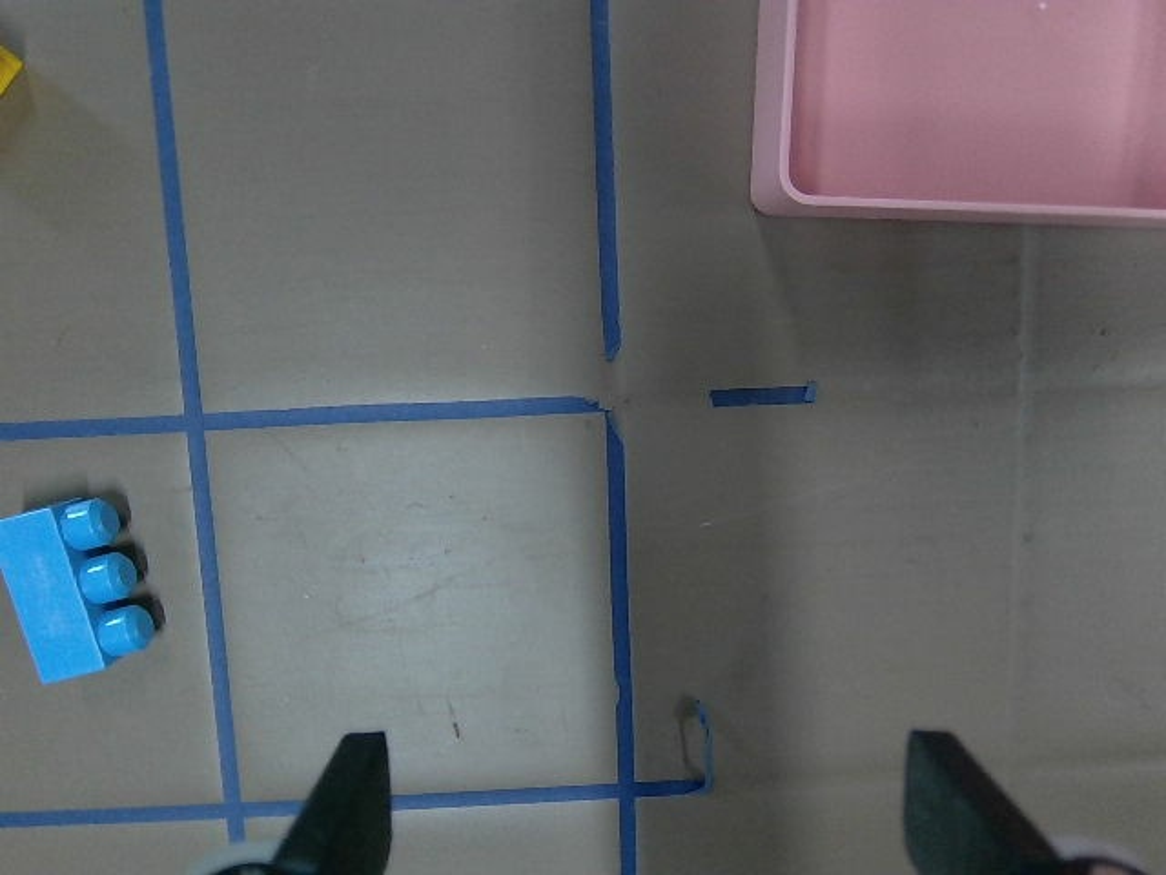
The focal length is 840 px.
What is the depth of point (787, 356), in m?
0.488
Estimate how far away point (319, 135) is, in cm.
46.5
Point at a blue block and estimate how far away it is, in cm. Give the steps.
Location: (77, 613)
Edges: (50, 506), (104, 668)
Size in the image = √((104 − 50)² + (668 − 506)²) = 171 px
Real size ≈ 9.5 cm
Depth = focal length × real size / size in the image = 840 × 9.5 / 171 = 46.7 cm
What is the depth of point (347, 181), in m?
0.469
